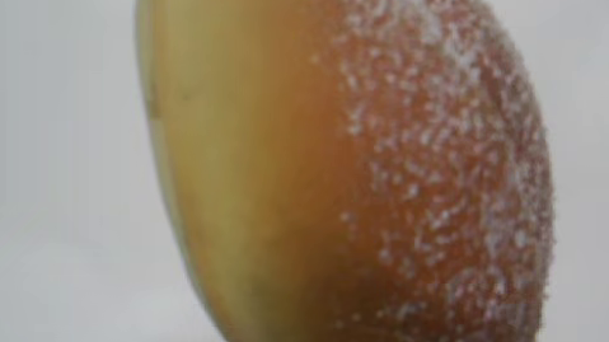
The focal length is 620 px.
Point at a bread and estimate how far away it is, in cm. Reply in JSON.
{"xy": [352, 154], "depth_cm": 7.6}
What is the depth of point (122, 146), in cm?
18.7
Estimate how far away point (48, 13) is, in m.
0.18
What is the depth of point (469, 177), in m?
0.08
